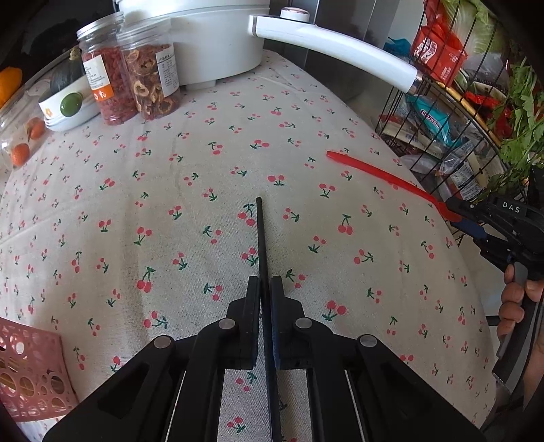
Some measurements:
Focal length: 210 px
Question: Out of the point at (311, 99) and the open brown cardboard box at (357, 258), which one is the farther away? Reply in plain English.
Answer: I can't answer that: there isn't an open brown cardboard box in the photo.

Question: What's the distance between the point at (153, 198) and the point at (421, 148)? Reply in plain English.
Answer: Between the point at (153, 198) and the point at (421, 148), the distance is 0.417m.

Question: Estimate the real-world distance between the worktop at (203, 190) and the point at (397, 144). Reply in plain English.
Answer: The real-world distance between the worktop at (203, 190) and the point at (397, 144) is approximately 0.372m.

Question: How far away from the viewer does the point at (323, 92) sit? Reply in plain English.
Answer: The z-distance from the camera to the point at (323, 92) is 0.259m.

